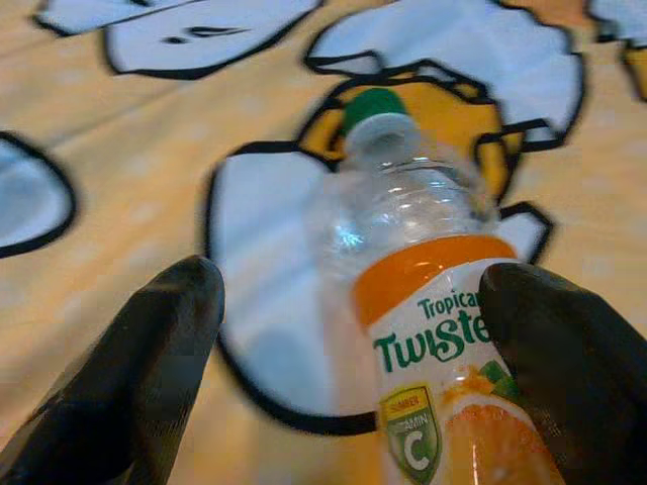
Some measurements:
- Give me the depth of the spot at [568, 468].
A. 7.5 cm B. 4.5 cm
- A. 7.5 cm
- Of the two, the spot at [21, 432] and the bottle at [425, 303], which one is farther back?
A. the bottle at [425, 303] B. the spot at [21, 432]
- A. the bottle at [425, 303]
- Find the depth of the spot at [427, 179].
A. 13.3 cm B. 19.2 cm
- A. 13.3 cm
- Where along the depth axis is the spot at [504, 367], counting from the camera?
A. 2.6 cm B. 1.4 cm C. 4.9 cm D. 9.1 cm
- D. 9.1 cm
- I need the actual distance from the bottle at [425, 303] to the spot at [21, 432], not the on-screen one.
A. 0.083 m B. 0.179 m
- A. 0.083 m
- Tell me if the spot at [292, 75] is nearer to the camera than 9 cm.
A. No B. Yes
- A. No
